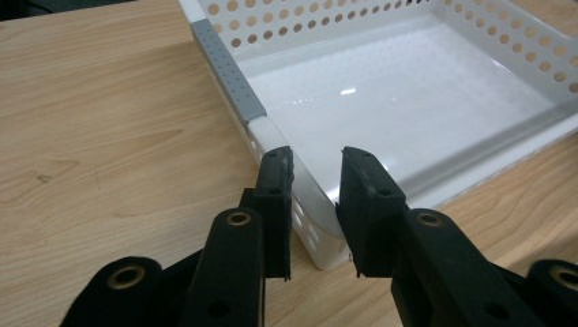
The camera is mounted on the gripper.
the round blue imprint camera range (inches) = not in view
